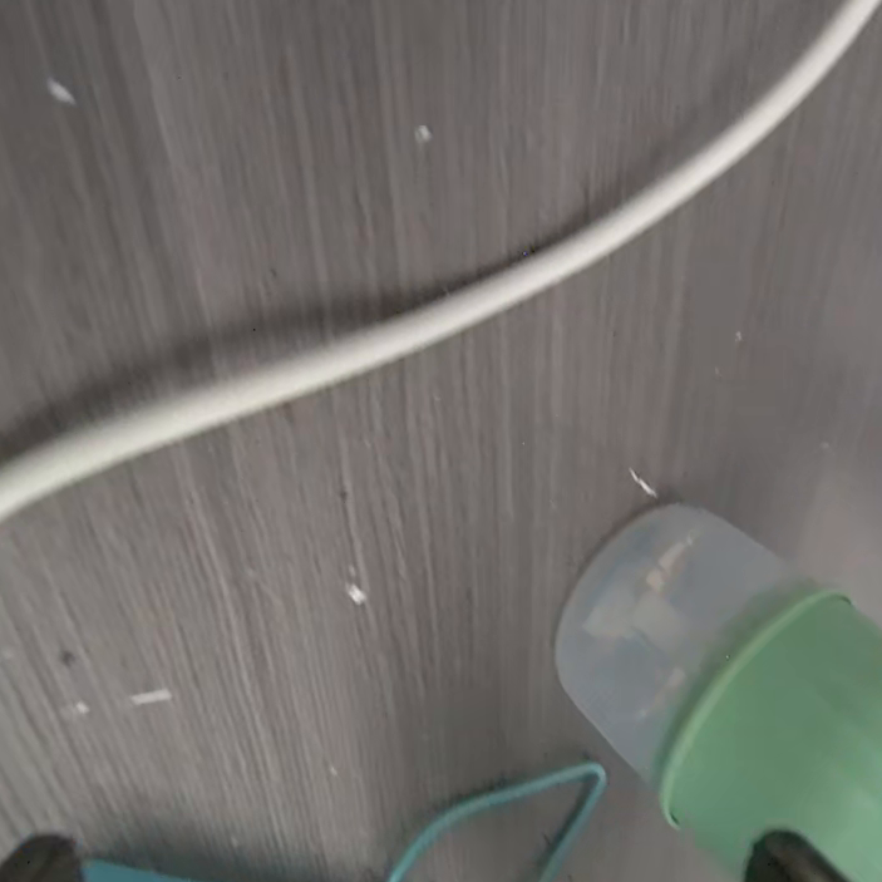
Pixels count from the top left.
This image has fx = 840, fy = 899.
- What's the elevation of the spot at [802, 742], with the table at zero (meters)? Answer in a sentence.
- The spot at [802, 742] is 0.083 m above the table.
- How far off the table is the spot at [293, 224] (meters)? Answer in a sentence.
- Relative to the table, the height of the spot at [293, 224] is 0.000 m.
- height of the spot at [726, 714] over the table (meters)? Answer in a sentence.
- Measured up from the table, the spot at [726, 714] is at 0.065 m.
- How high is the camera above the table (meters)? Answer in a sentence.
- The lens's height over the table is 0.143 m.
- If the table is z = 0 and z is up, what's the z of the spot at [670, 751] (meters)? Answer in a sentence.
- The spot at [670, 751] is 0.057 m above the table.
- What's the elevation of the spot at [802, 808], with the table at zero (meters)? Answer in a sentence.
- Measured up from the table, the spot at [802, 808] is at 0.092 m.
